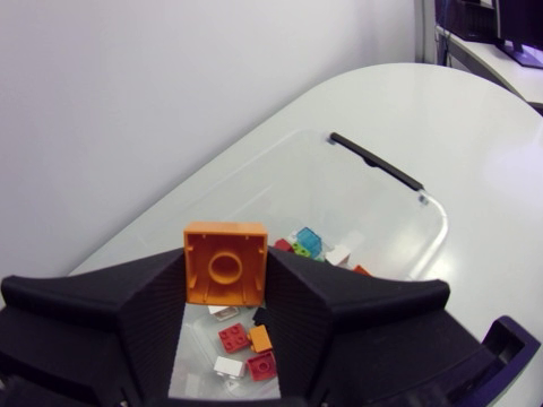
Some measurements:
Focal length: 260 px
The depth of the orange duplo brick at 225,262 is 3.8 inches.
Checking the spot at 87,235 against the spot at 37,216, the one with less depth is the spot at 37,216.
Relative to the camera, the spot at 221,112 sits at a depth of 20.4 inches.
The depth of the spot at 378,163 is 8.3 inches.
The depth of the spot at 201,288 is 3.8 inches.
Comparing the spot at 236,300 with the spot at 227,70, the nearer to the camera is the spot at 236,300.
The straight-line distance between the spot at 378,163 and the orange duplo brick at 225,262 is 6.6 inches.
